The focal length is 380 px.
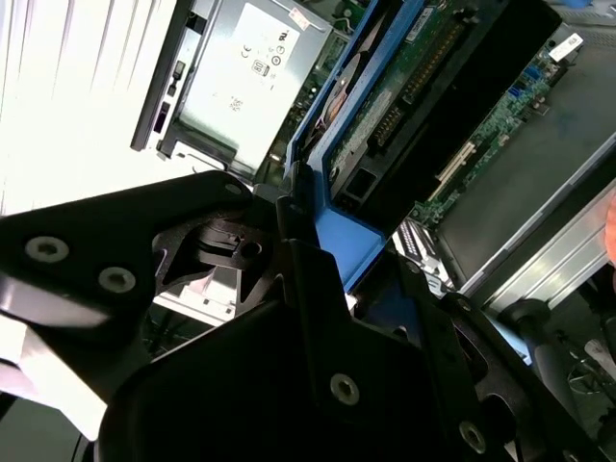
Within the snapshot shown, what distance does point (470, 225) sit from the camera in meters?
0.434

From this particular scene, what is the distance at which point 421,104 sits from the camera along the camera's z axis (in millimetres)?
106

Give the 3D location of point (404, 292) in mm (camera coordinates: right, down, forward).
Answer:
(29, 19, 113)

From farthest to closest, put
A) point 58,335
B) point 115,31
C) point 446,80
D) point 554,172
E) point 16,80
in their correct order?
point 16,80 → point 115,31 → point 554,172 → point 446,80 → point 58,335

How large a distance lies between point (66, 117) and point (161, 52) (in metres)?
0.282

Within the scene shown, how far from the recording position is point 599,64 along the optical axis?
1.210ft

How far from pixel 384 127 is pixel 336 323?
0.063 meters

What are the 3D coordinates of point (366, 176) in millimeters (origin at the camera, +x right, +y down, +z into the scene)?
(19, -16, 119)

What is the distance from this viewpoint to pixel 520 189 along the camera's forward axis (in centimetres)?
38.0

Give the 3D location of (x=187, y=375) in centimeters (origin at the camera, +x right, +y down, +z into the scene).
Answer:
(-2.0, 2.4, 6.3)

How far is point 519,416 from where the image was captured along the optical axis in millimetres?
92

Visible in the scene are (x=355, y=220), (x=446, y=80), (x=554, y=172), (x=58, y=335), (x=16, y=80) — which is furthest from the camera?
(x=16, y=80)

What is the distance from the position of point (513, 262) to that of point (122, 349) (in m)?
0.367

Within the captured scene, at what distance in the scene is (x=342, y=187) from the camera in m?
0.123

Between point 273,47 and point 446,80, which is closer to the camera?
point 446,80

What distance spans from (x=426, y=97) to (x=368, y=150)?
22 millimetres

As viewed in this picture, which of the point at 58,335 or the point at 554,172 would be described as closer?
the point at 58,335

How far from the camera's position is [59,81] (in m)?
0.450

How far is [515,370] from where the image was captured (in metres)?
0.101

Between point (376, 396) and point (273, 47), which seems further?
point (273, 47)

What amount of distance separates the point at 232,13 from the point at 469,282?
0.316m

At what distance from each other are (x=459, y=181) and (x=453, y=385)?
0.441 meters

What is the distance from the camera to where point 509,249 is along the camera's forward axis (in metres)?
0.352
